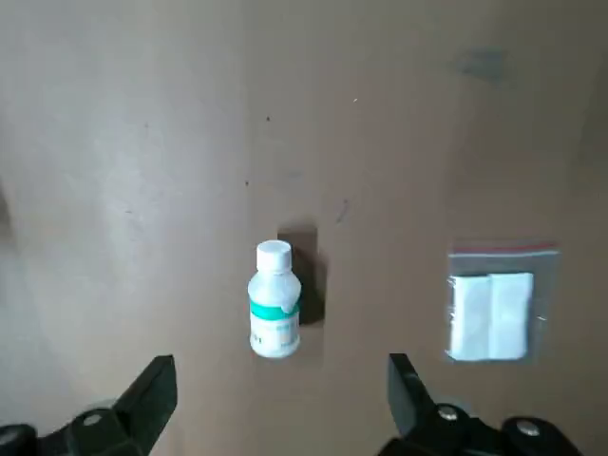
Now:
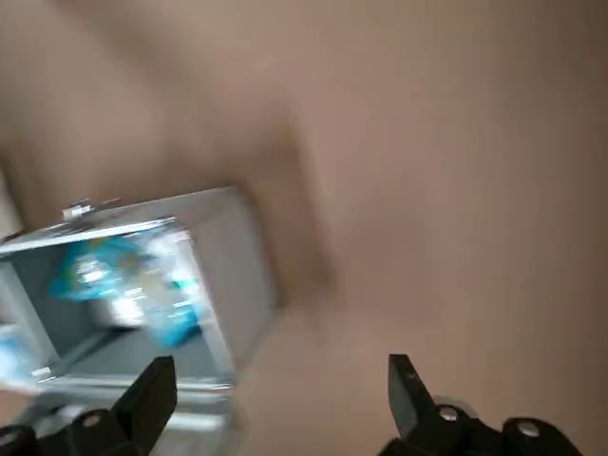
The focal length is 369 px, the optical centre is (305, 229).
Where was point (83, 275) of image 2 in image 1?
out of view
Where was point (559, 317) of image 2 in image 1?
[203, 285]
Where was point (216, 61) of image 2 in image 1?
out of view
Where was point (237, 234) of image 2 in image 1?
out of view
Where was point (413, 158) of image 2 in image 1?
[69, 97]
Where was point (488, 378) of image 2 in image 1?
[149, 337]
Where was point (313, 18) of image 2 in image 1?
out of view
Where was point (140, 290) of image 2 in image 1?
out of view
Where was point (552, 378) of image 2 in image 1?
[200, 341]
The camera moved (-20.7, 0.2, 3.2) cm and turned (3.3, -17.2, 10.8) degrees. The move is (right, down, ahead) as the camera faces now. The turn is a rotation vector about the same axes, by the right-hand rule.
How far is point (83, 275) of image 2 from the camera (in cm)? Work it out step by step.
Same point in image 1: out of view, so can't triangulate
Estimated depth ≈ 40.8 cm
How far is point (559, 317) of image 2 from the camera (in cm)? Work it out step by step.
Same point in image 1: (203, 285)
Lens distortion: small
Corrected for the turn = (203, 285) rotated by (-3.3, 17.2, -10.8) degrees = (329, 312)
Shift in x = 329 − 559 = -230 px
Pixels from centre = 329 − 305 = 24 px
Depth = (focal length × move right − pixels from centre × move ahead) / shift = (369 × (-20.7) − 24 × 3.2) / (-230) = (-7638.3 − 76.8) / (-230) = -7715.1 / (-230) = 33.5 cm
